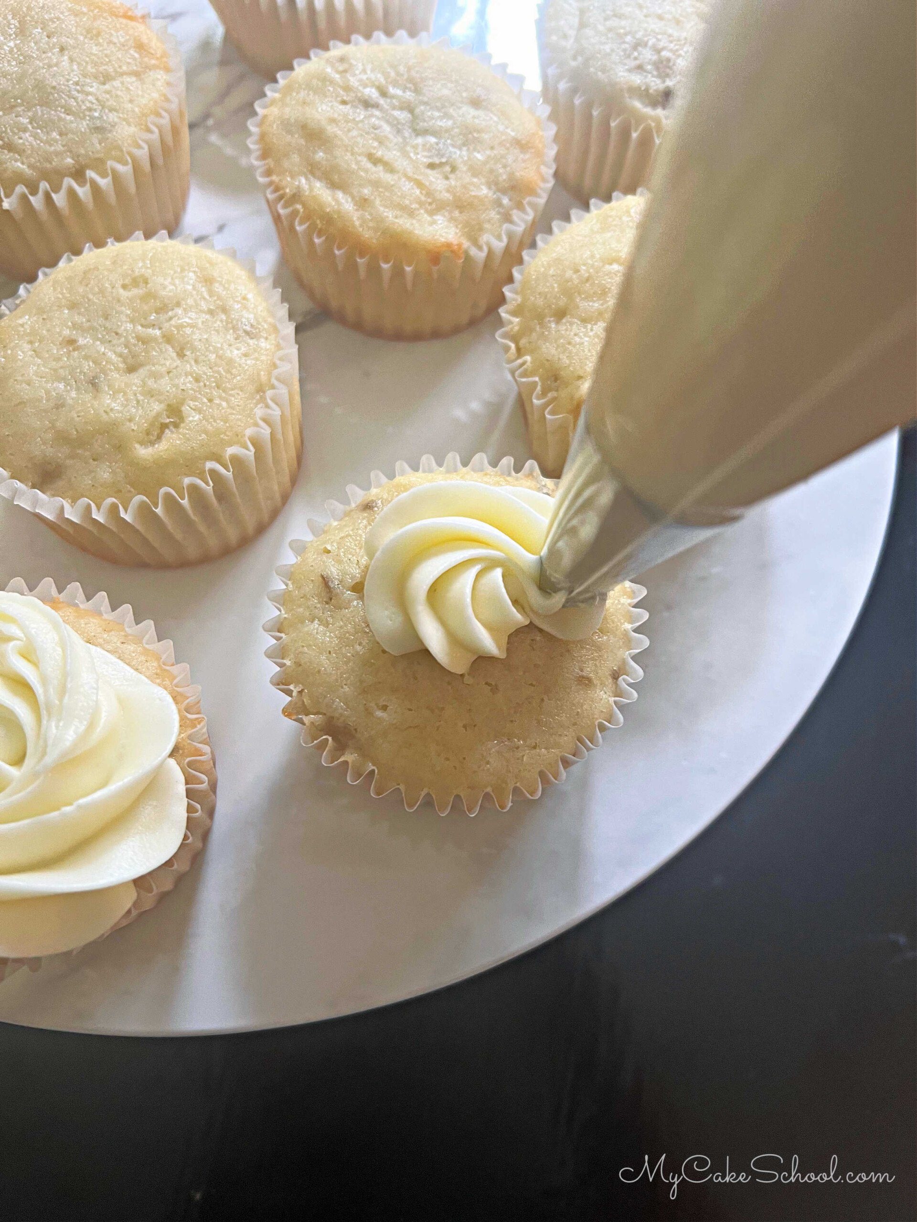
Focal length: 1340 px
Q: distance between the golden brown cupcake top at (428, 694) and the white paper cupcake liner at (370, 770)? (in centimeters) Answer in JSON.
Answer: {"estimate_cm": 2.3}
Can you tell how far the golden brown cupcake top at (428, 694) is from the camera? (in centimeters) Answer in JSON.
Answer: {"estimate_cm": 24.7}
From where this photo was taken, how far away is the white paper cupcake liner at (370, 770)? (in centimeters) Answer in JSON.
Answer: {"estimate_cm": 26.0}
